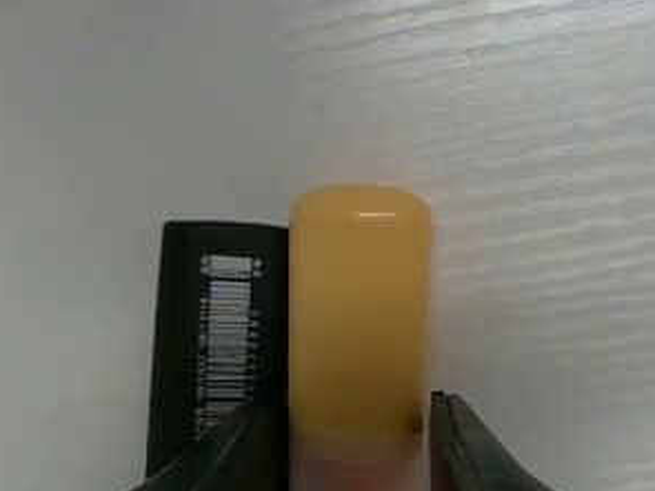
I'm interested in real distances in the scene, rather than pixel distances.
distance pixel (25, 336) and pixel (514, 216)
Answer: 3.7 inches
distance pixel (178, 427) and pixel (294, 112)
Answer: 2.3 inches
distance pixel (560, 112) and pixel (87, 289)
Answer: 3.7 inches
